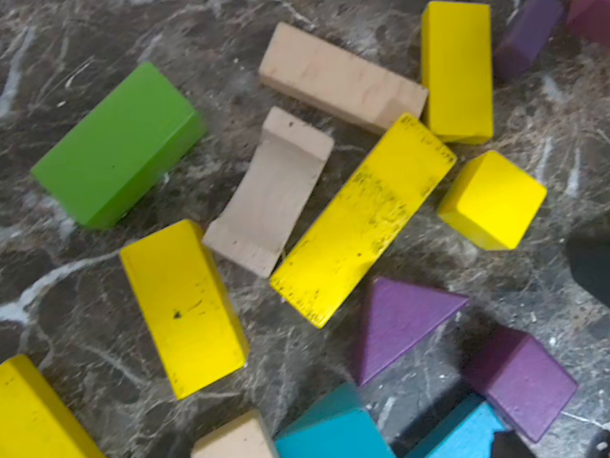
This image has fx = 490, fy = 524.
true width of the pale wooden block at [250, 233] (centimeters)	2.9
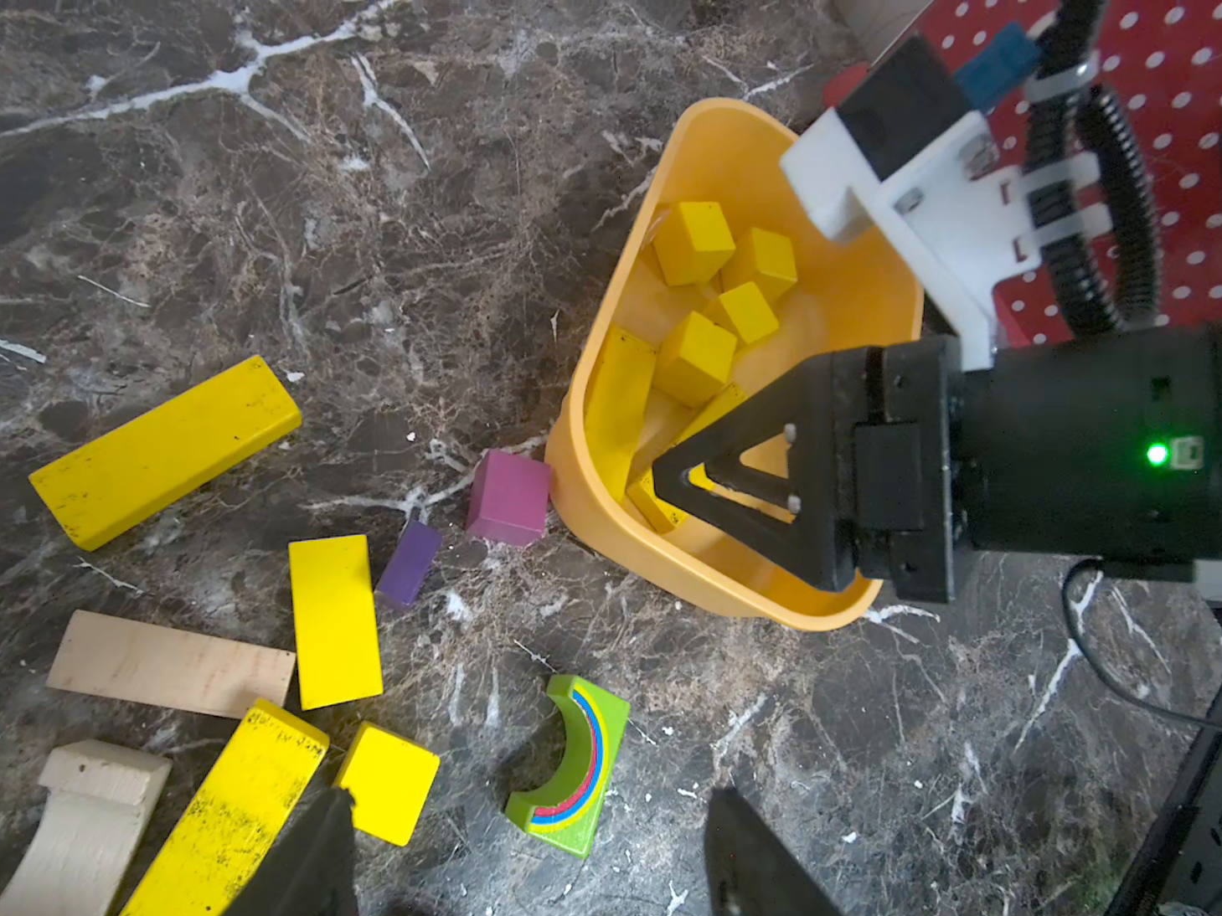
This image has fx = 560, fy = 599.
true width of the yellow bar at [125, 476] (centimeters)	3.3
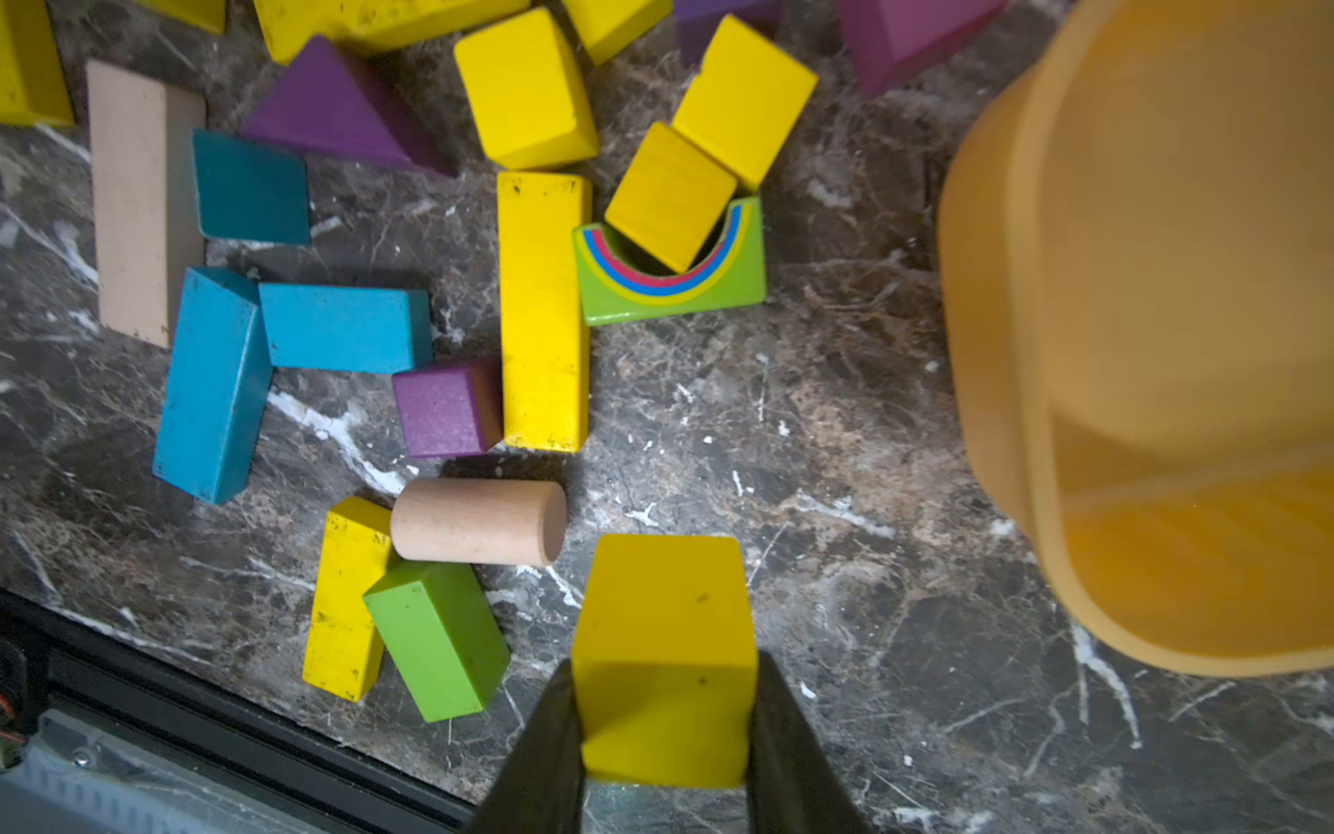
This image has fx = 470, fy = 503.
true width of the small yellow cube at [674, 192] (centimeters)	3.0
